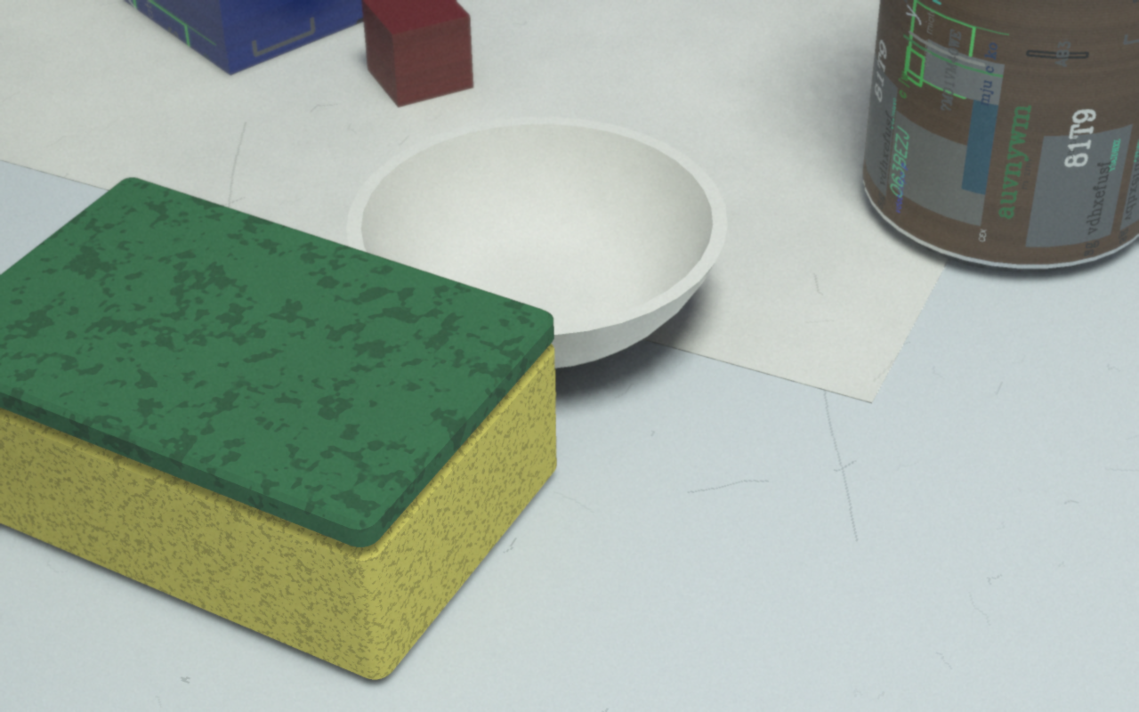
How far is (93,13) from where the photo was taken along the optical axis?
518 millimetres

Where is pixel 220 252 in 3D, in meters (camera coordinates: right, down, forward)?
(-0.066, -0.020, 0.367)

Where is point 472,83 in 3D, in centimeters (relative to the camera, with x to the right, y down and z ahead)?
(-2.4, -6.8, 48.5)

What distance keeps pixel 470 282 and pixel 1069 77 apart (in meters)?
0.131

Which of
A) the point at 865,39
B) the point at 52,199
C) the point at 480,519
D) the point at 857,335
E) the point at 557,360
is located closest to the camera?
the point at 480,519

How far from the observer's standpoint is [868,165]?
436mm

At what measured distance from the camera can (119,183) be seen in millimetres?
386

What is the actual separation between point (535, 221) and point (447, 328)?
87 millimetres

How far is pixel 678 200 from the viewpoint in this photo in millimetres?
415

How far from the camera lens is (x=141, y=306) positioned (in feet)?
1.161

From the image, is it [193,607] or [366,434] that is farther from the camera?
[193,607]

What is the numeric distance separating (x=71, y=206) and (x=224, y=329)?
0.117m

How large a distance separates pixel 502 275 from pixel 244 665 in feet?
0.379

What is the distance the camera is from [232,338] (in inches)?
13.64

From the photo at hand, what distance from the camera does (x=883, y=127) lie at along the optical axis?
42.3 centimetres

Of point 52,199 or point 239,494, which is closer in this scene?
point 239,494

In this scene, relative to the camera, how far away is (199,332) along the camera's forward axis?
0.348m
